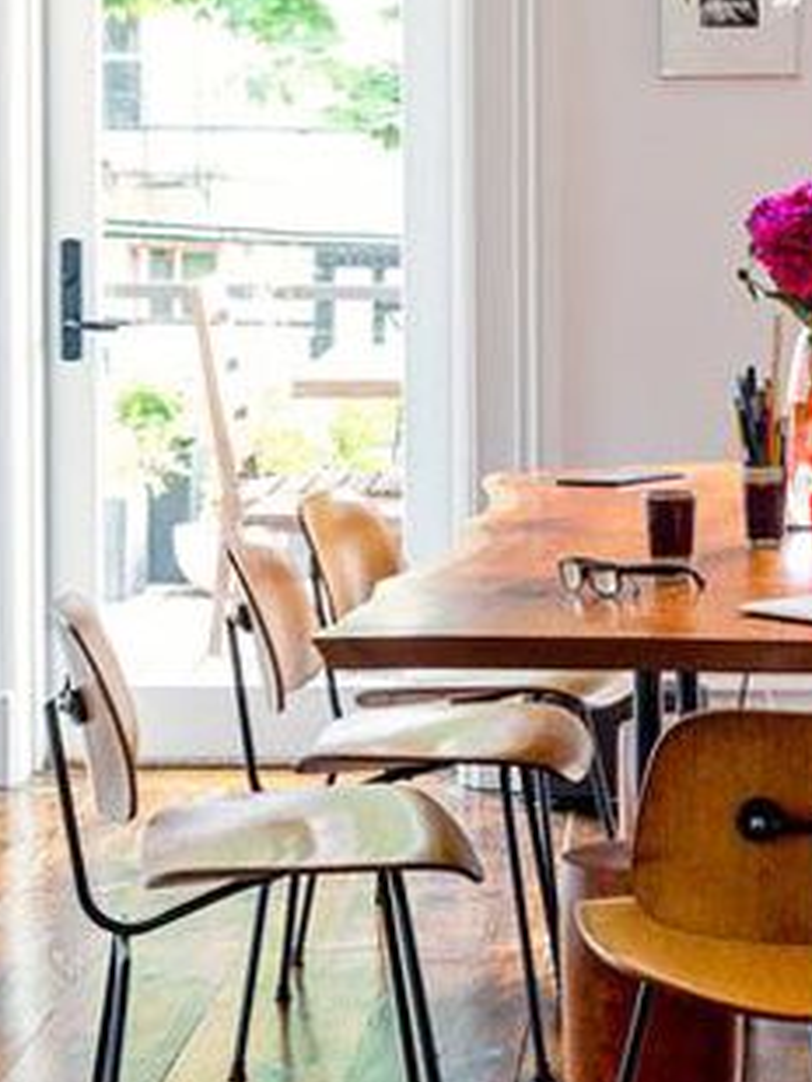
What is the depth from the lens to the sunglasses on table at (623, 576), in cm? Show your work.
Edge pixels: (559, 577), (704, 579)
True span across the view ≈ 17.4 cm
Span in pixels = √((704 - 559)² + (579 - 577)²) = 145 px
Focal length ≈ 3080 px
Depth = focal length × true span / span in pixels = 3080 × 17.4 / 145 = 369.6 cm
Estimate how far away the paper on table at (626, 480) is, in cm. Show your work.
Edge pixels: (553, 483), (683, 478)
True span across the view ≈ 20.6 cm
Span in pixels = √((683 - 553)² + (483 - 478)²) = 130 px
Depth = focal length × true span / span in pixels = 3080 × 20.6 / 130 = 488.1 cm
